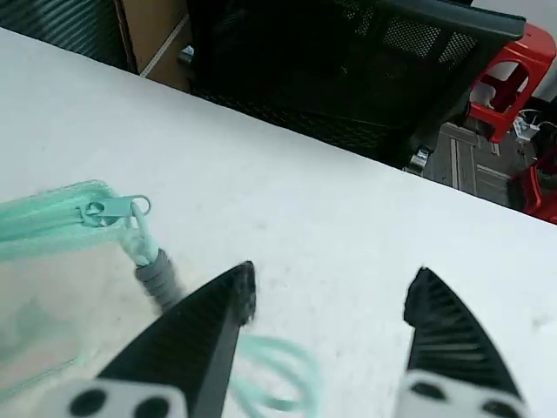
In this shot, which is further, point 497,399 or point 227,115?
point 227,115

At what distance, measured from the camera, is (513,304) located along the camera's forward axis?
434 millimetres

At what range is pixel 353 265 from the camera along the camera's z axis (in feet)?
1.40

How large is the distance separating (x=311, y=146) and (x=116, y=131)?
0.805 feet

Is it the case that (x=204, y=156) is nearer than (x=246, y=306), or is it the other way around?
(x=246, y=306)

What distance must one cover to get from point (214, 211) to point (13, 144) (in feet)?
0.78

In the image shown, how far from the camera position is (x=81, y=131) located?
1.541 ft

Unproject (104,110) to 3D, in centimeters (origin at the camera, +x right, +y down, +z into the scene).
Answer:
(-21.2, -11.6, 49.8)

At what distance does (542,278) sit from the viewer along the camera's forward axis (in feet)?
1.52

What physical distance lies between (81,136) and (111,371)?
1.456 ft

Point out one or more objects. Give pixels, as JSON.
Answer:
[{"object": "zipper slider", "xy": [111, 210]}, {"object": "black mesh chair", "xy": [409, 70]}, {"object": "grey bead", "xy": [155, 279]}, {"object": "red stool", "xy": [509, 70]}]

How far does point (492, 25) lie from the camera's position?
53.7 cm

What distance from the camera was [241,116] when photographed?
53.8cm

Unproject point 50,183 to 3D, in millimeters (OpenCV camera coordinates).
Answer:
(-236, -21, 419)

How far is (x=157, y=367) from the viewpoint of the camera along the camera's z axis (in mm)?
85

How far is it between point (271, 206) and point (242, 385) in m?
0.19

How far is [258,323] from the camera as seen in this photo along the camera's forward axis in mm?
366

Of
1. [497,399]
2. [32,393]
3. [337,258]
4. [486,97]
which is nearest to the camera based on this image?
[497,399]
